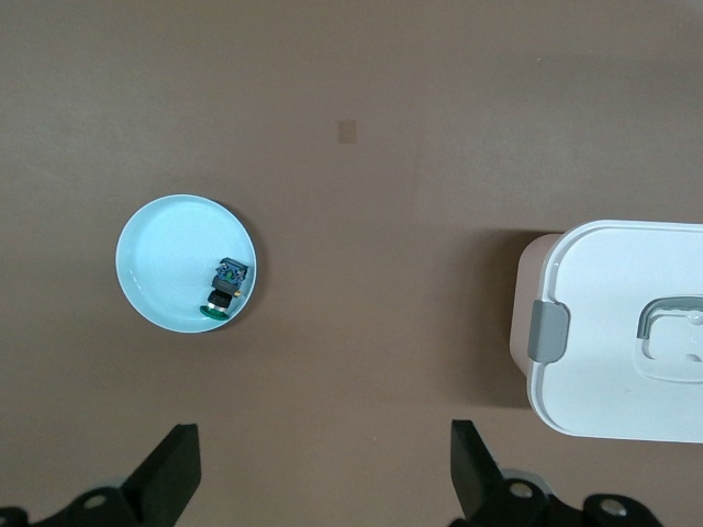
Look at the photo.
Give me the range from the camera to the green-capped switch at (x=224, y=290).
Around 55.0cm.
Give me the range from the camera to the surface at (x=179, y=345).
Around 59.4cm.
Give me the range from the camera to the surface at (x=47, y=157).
Around 55.7cm.
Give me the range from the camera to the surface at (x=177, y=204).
Around 56.2cm.
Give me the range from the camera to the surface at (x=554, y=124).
Around 55.9cm.
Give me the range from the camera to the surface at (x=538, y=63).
Around 54.8cm.
